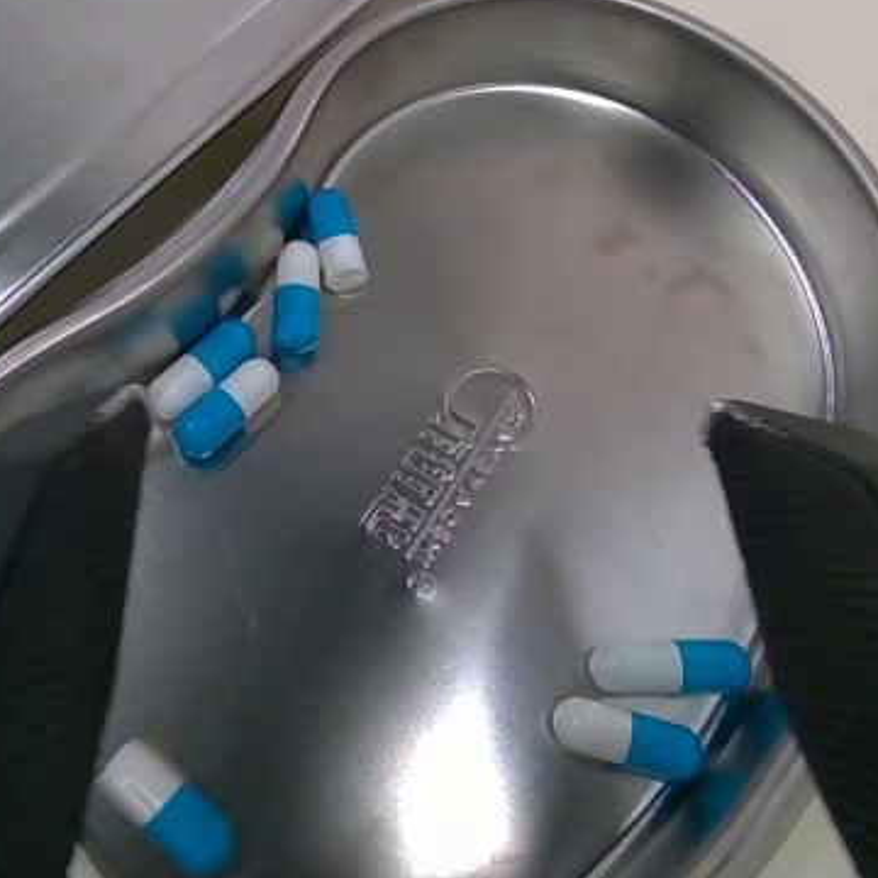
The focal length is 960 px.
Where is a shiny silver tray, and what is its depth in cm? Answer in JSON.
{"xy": [620, 230], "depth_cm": 17.6}
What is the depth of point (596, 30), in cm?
17.7
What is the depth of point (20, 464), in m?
0.07
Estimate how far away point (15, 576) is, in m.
0.06
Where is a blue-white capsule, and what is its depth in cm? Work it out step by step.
Pixel: (140, 781)
Opposite edges: (112, 757), (228, 862)
Span in pixels = sqrt((228 - 112)^2 + (862 - 757)^2) = 156 px
True span ≈ 2.1 cm
Depth = focal length * true span / span in pixels = 960 * 2.1 / 156 = 12.9 cm
